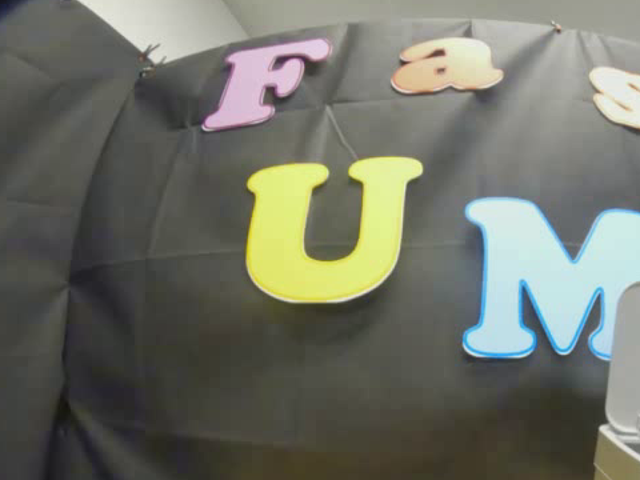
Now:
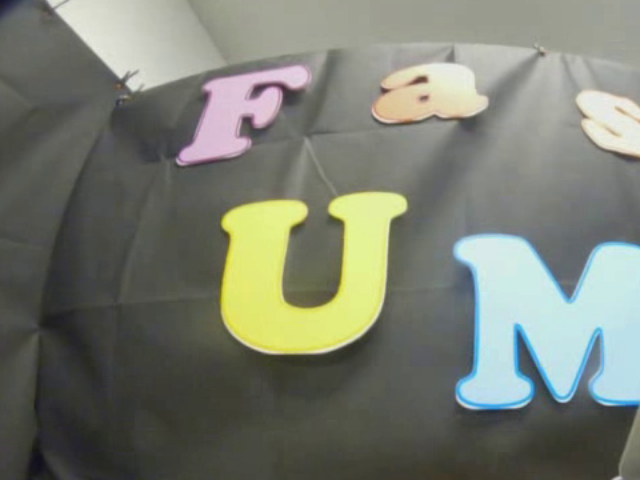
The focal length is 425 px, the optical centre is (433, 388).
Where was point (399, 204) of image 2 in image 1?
[415, 168]
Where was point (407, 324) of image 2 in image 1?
[419, 277]
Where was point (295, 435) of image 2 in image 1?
[312, 379]
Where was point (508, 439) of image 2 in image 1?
[511, 386]
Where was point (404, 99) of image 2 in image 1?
[422, 71]
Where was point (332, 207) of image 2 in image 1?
[352, 170]
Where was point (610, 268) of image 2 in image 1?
[614, 232]
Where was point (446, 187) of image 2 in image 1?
[460, 153]
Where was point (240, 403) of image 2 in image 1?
[262, 349]
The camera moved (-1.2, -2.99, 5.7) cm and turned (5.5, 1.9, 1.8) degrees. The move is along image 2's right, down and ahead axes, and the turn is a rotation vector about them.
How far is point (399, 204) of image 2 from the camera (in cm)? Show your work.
Match in image 1: (415, 168)
Lens distortion: too large to triangulate
Depth ≈ 75.0 cm
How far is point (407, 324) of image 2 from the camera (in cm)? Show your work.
Match in image 1: (419, 277)
Lens distortion: too large to triangulate
Depth ≈ 72.7 cm
